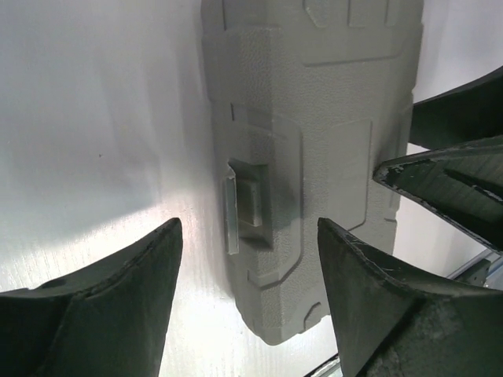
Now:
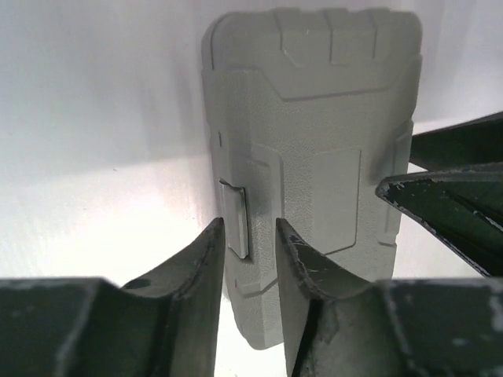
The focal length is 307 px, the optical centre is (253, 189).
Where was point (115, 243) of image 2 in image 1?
[104, 246]
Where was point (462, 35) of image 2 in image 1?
[437, 13]
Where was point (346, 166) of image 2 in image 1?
[359, 139]
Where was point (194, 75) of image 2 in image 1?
[191, 42]
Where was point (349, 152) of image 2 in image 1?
[362, 124]
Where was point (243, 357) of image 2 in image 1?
[245, 357]
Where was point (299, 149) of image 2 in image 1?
[317, 121]
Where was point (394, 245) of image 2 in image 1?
[395, 221]
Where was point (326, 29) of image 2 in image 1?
out of view
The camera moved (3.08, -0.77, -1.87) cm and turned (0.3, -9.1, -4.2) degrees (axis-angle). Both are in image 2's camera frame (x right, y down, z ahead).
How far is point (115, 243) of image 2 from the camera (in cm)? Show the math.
Match in image 1: (104, 246)
Lens distortion: small
Corrected for the turn = (104, 246) rotated by (-0.3, 9.1, 4.2) degrees = (157, 235)
Parallax in x = 157 − 115 = 42 px
Pixels from centre = 157 − 253 = -96 px
Depth = (focal length × move right − pixels from centre × move ahead) ÷ parallax = (307 × 3.08 − (-96) × (-1.87)) ÷ 42 = (945.56 − 179.52) ÷ 42 = 766.04 ÷ 42 = 18.2 cm
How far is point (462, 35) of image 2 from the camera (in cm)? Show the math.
Match in image 1: (437, 13)
Lens distortion: small
Corrected for the turn = (437, 13) rotated by (-0.3, 9.1, 4.2) degrees = (525, 11)
Parallax in x = 525 − 462 = 63 px
Pixels from centre = 525 − 253 = 272 px
Depth = (focal length × move right − pixels from centre × move ahead) ÷ parallax = (307 × 3.08 − 272 × (-1.87)) ÷ 63 = (945.56 − (-508.64)) ÷ 63 = 1454.2 ÷ 63 = 23.1 cm
